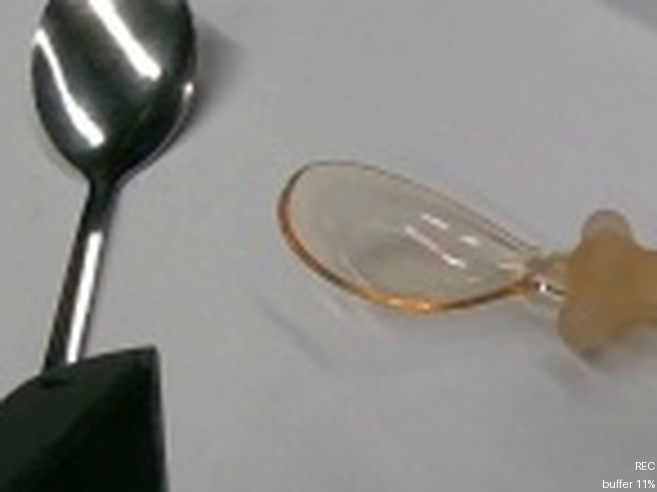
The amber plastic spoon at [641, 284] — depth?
152 mm.

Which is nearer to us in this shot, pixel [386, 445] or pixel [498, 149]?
Pixel [386, 445].

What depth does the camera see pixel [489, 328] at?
162 mm.

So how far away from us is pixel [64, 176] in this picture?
213 mm.

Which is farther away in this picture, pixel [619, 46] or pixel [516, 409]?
Pixel [619, 46].

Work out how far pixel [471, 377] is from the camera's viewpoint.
156 mm.

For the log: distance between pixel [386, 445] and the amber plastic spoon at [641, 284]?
48 mm.

